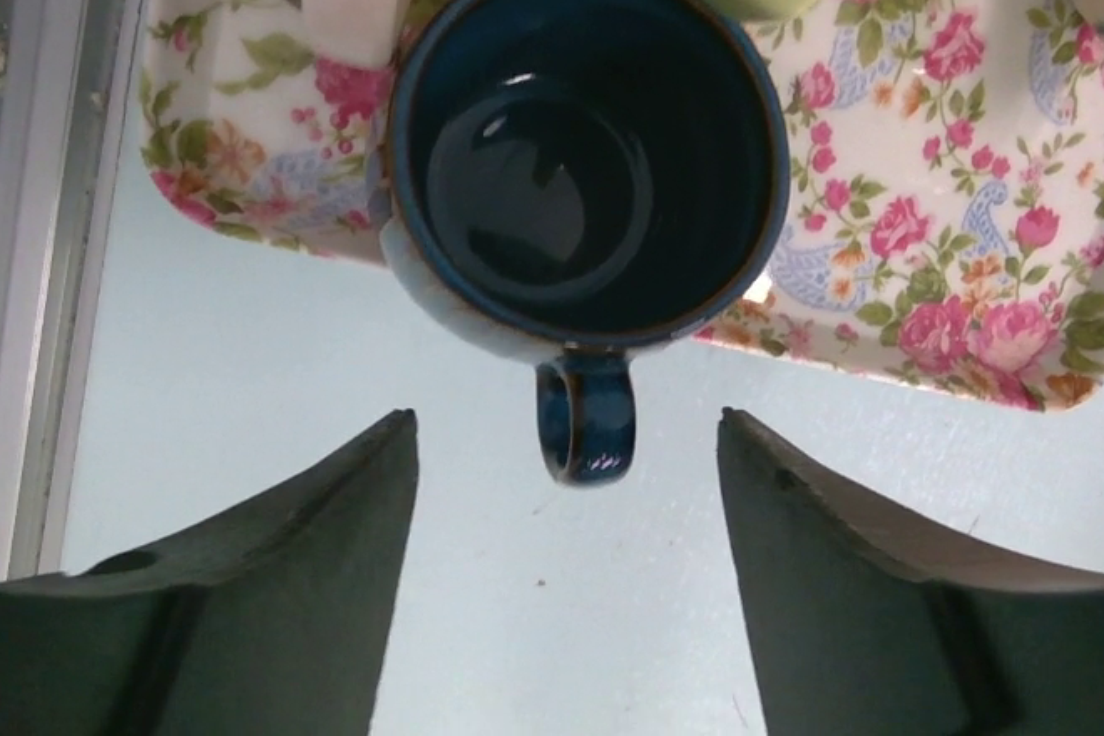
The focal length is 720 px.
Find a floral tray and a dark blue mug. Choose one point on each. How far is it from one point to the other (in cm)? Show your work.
Floral tray: at (962, 276), depth ≈ 23.1 cm
Dark blue mug: at (582, 163), depth ≈ 17.0 cm
Gap across the image ≈ 12.5 cm
Depth gap = 23.1 - 17.0 = 6.1 cm
Total distance = √(gap across the image² + depth gap²) = √(12.5² + 6.1²) = 13.9 cm
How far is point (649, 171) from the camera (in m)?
0.165
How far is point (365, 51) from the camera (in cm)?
13.1
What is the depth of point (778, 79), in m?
0.201
